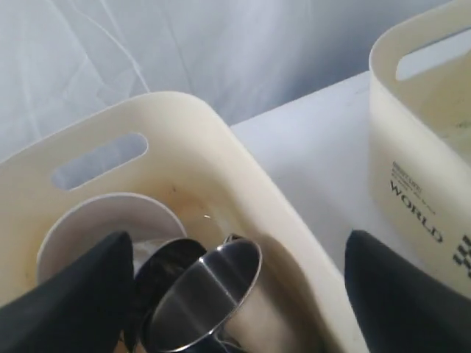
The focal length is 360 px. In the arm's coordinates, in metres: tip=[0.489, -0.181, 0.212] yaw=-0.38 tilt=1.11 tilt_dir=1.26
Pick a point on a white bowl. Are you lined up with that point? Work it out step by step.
White bowl: pixel (103, 221)
Going straight down, the gripper lands: below the image
Offset right in the image ≈ -0.114 m
Offset up in the image ≈ 0.091 m
Image right, in the arm's axes = (cos(yaw), sin(yaw)) = (cos(-0.38), sin(-0.38)) = (0.929, -0.371)
Image up, in the arm's axes = (-sin(yaw), cos(yaw)) = (0.371, 0.929)
Move = offset right × image right + offset up × image up = -0.114 × (0.929, -0.371) + 0.091 × (0.371, 0.929) = (-0.072, 0.127) m
Target = tip + move = (0.489, -0.181) + (-0.072, 0.127) = (0.417, -0.054) m
Length of the move = √((-0.072)² + 0.127²) = 0.146 m
Lined up (within 0.02 m)? 0.146 ≥ 0.02, so no
